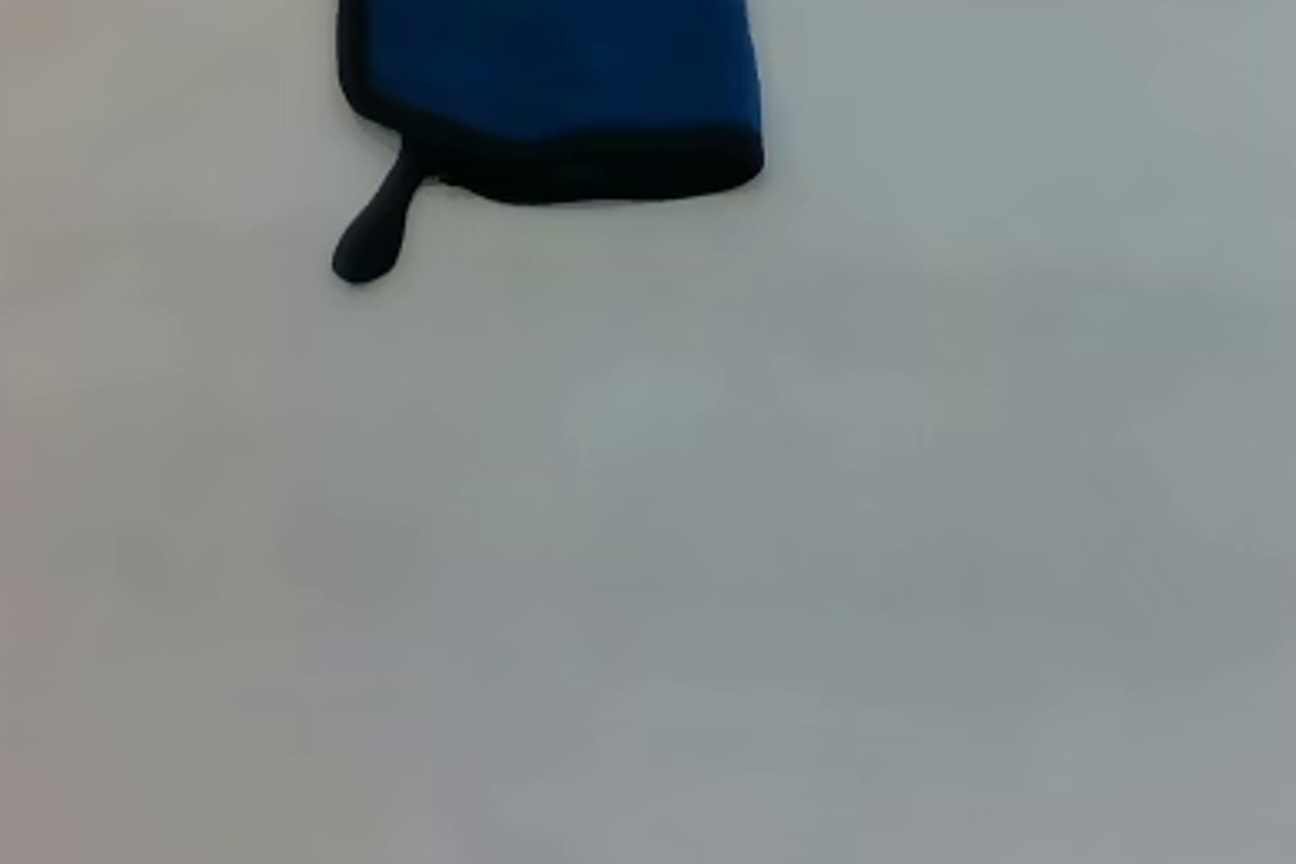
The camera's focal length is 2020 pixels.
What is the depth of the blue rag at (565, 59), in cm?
55.4
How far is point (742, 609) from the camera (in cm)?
49.3
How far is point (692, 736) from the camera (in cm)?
47.7
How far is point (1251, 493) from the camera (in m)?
0.516
